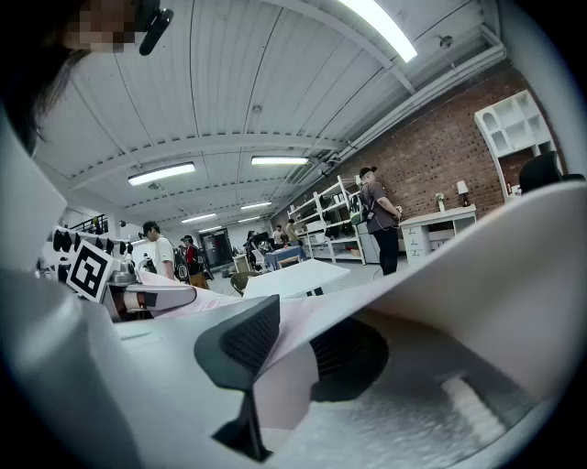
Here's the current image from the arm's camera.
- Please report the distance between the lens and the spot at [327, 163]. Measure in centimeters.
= 331.6
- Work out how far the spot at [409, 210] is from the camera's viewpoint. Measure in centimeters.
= 220.9
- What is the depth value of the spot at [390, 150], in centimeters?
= 220.5
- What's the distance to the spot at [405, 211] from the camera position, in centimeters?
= 227.3
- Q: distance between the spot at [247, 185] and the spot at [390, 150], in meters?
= 3.637
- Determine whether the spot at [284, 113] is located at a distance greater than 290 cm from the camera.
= no
